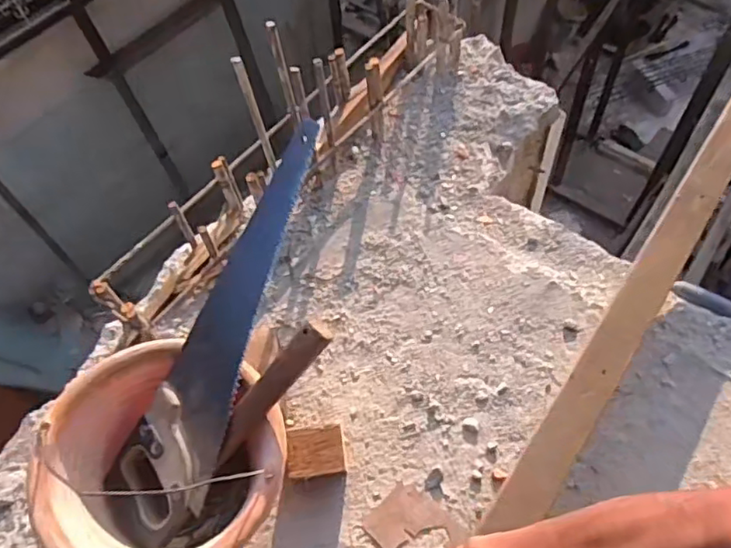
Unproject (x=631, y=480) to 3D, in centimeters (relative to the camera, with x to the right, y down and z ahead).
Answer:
(32.3, 25.1, 72.7)

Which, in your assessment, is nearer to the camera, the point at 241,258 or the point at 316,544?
the point at 241,258

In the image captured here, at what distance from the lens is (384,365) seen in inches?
33.02

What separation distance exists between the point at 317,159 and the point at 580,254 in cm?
44.2

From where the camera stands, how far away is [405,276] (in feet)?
2.976

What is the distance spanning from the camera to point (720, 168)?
0.814m

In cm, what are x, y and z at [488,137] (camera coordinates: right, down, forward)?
(21.9, -24.4, 106.2)

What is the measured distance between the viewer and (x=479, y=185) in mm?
1005

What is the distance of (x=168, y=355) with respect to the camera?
688mm

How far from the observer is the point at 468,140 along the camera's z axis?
105.9 cm

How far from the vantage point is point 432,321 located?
865 mm

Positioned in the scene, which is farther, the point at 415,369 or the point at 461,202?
the point at 461,202

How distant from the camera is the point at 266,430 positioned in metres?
0.648

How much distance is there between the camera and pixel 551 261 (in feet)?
3.036

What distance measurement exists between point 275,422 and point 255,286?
0.491ft

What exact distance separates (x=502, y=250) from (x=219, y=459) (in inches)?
20.19

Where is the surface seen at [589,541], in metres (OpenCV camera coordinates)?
(0.158, 0.189, 0.423)

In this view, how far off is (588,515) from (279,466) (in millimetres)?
315

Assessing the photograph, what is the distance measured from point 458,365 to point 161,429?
39.6 cm

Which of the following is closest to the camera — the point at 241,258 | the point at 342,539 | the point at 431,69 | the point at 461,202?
the point at 241,258

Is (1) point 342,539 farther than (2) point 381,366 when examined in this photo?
No

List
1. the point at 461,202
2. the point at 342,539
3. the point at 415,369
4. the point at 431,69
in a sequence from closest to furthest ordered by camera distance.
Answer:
1. the point at 342,539
2. the point at 415,369
3. the point at 461,202
4. the point at 431,69

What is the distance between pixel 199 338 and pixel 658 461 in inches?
22.89
